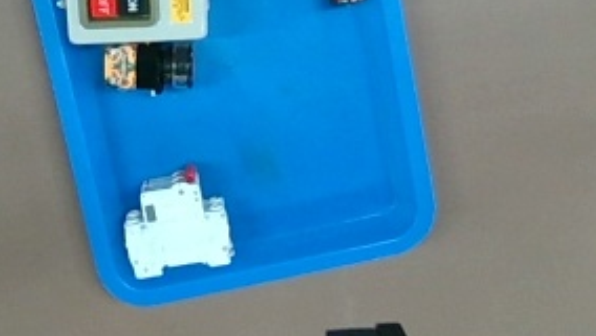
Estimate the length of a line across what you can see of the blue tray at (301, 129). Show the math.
Actual span ≈ 26.2 cm
Opposite edges: (57, 99), (404, 27)
Span in pixels = √((404 - 57)² + (99 - 27)²) = 354 px
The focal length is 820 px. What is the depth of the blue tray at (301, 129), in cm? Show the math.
Depth = focal length · actual span / span in pixels = 820 · 26.2 / 354 = 60.7 cm
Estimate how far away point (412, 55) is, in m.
0.634
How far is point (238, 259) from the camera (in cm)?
63.0
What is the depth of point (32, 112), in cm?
63.6
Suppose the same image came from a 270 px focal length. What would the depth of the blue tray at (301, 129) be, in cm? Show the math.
Depth = focal length · actual span / span in pixels = 270 · 26.2 / 354 = 20.0 cm
